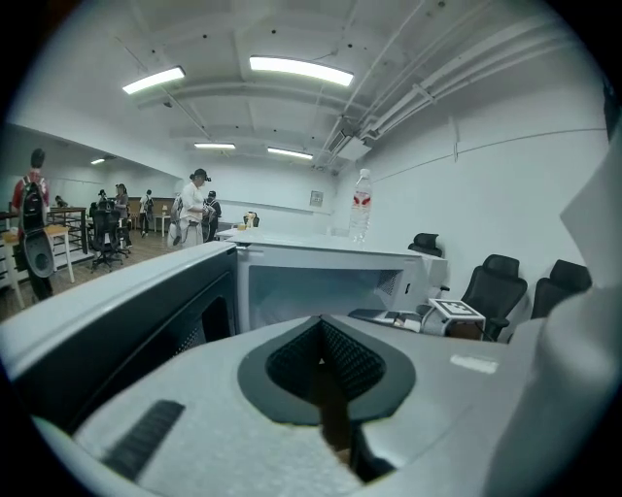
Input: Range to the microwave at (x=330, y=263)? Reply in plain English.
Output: The camera sees the microwave at (x=330, y=263) at a depth of 20.9 cm.
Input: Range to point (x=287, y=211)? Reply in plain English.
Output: The camera sees point (x=287, y=211) at a depth of 488.6 cm.
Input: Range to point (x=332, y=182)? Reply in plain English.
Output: The camera sees point (x=332, y=182) at a depth of 507.7 cm.
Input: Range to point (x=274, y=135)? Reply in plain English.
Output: The camera sees point (x=274, y=135) at a depth of 345.1 cm.
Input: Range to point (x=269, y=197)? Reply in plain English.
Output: The camera sees point (x=269, y=197) at a depth of 464.8 cm.
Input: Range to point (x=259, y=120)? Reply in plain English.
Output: The camera sees point (x=259, y=120) at a depth of 281.9 cm.
